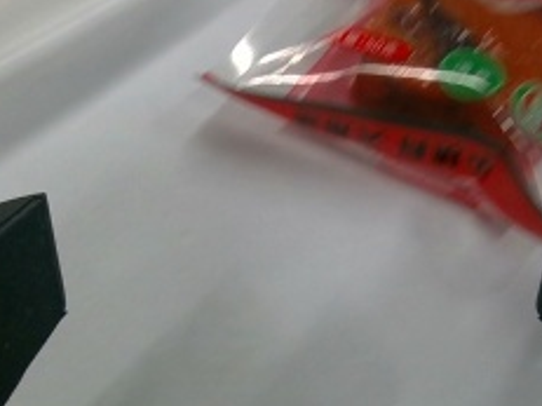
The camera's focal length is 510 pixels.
object width the green round sticker at pixel [475, 80]: 1.6 centimeters
distance from camera to the green round sticker at pixel [475, 80]: 13.5 centimeters
